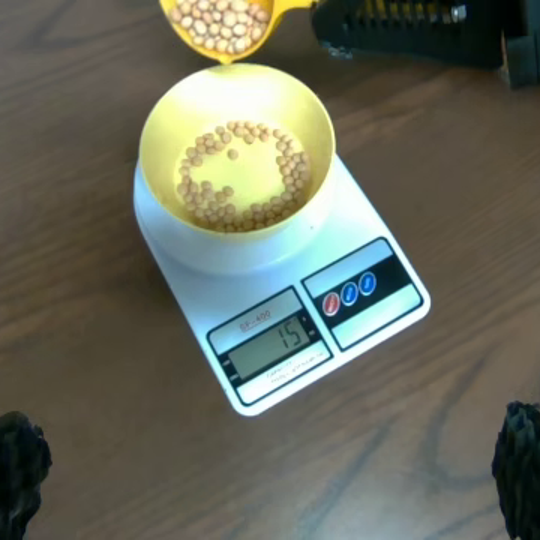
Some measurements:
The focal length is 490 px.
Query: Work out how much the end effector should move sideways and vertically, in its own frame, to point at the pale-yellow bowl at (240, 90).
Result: Move 2 cm to the left and 4 cm up.
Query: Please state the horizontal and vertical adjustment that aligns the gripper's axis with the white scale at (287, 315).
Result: The in-plane displacement from the gripper axis to the white scale at (287, 315) amounts to 1 cm to the right and 10 cm down.
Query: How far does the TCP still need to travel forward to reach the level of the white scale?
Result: 21 cm ahead.
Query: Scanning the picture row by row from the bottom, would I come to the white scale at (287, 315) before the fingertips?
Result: No.
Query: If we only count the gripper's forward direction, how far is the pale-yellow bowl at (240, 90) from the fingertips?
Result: Roughly 28 cm.
